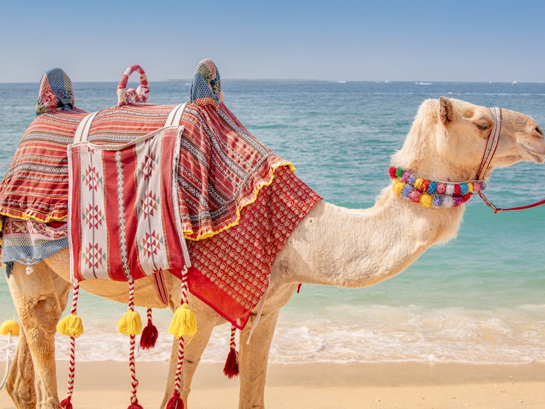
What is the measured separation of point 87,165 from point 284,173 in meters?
1.01

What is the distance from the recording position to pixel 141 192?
9.84 feet

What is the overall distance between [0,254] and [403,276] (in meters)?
6.74

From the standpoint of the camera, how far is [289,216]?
9.86 feet

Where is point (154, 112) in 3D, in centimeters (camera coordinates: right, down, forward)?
(-63, -49, 326)

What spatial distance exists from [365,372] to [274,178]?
310 centimetres

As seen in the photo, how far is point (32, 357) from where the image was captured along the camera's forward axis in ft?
11.5

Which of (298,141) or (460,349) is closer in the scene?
(460,349)

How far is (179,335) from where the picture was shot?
2787 millimetres

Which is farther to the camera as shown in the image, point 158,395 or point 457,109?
point 158,395

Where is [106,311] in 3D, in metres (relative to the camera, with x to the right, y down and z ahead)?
(-1.97, 1.28, 7.35)

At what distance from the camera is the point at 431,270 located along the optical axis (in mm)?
9448

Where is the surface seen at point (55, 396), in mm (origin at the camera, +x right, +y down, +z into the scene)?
(-1225, 1083, 3483)

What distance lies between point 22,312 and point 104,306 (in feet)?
13.6

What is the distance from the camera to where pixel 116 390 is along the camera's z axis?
5123 mm

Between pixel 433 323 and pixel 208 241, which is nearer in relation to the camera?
pixel 208 241

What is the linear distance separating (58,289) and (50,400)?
0.65 m

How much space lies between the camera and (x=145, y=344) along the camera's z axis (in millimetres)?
3425

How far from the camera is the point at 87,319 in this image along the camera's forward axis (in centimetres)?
712

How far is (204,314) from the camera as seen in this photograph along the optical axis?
3047 mm

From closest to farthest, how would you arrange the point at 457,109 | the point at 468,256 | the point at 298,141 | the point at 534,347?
the point at 457,109 → the point at 534,347 → the point at 468,256 → the point at 298,141

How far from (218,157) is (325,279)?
2.61 feet

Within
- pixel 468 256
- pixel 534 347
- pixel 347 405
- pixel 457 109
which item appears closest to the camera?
pixel 457 109
